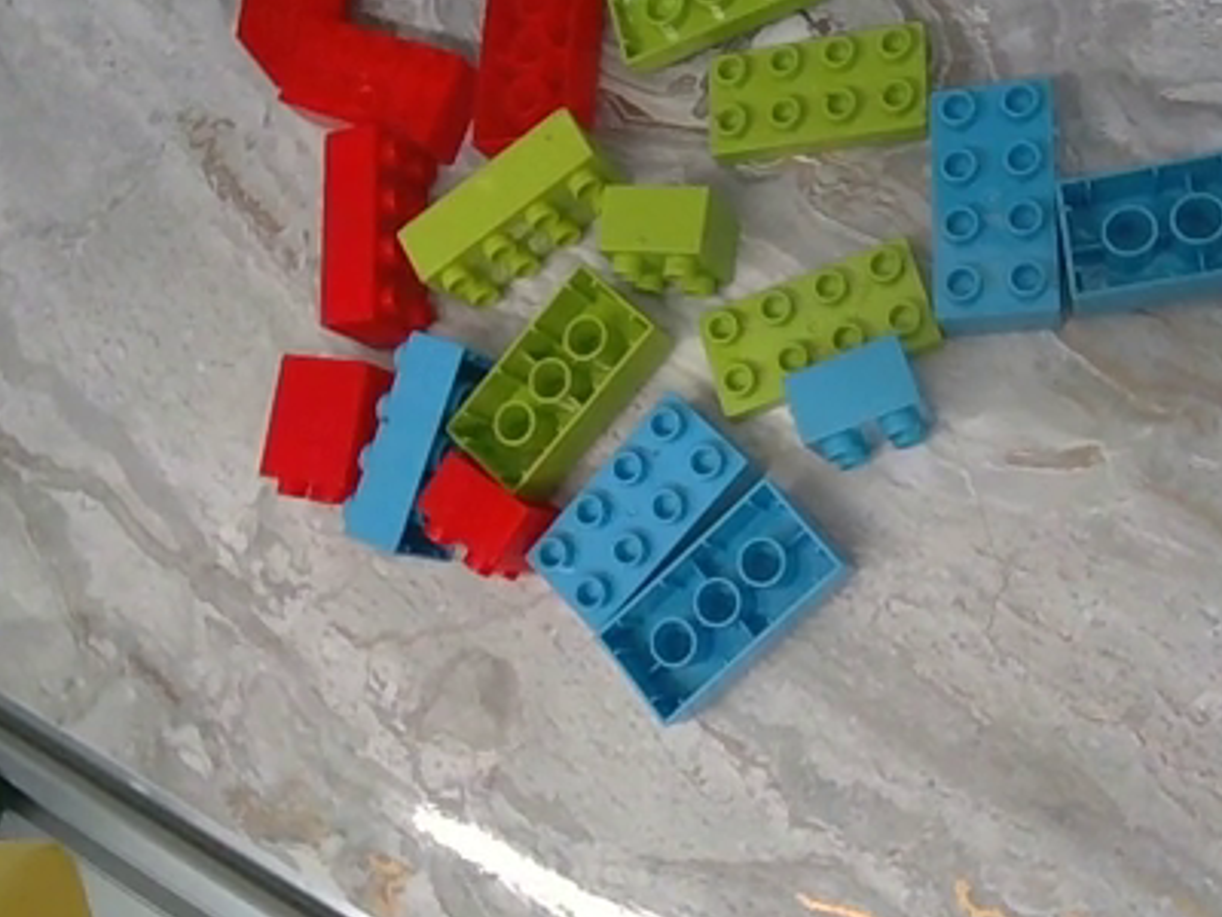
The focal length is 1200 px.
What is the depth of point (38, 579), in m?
0.427
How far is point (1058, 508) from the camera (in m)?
0.310
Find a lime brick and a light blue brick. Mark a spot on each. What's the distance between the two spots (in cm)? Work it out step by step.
Lime brick: pixel (768, 334), depth ~ 33.5 cm
Light blue brick: pixel (673, 472), depth ~ 32.9 cm
Offset in the image plane ~ 4.7 cm
Depth offset = 33.5 - 32.9 = 0.6 cm
Distance = sqrt(offset in the image plane**2 + depth offset**2) = sqrt(4.7**2 + 0.6**2) = 4.7 cm
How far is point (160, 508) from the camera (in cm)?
41.3
